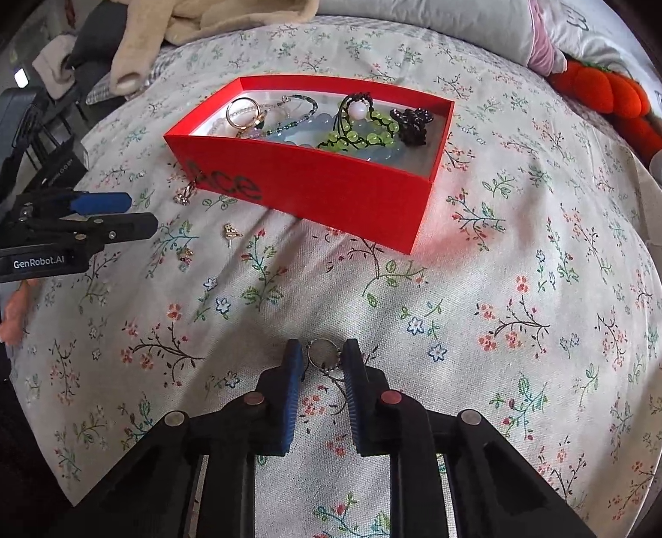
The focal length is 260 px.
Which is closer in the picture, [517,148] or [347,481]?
[347,481]

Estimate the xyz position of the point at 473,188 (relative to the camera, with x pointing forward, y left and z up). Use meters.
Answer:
(0.172, -0.108, 0.062)

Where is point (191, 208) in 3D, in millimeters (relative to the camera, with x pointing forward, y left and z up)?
(178, 106, 47)

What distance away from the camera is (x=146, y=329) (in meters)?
0.130

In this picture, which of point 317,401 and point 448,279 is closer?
point 317,401

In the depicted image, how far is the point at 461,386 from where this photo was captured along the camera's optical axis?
0.362 feet

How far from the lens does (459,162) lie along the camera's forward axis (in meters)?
0.185

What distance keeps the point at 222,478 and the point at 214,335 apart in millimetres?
97

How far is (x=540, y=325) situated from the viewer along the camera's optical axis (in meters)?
0.122

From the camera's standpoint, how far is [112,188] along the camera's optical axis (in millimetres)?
193

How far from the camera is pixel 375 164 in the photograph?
0.103m

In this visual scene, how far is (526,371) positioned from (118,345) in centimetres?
24.7

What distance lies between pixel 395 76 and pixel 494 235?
11.67 inches

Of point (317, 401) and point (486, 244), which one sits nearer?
point (317, 401)

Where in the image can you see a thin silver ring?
(323, 356)

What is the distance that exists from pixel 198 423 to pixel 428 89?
0.409 m

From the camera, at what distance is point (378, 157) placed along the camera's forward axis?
0.127 metres

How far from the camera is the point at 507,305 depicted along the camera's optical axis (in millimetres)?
128
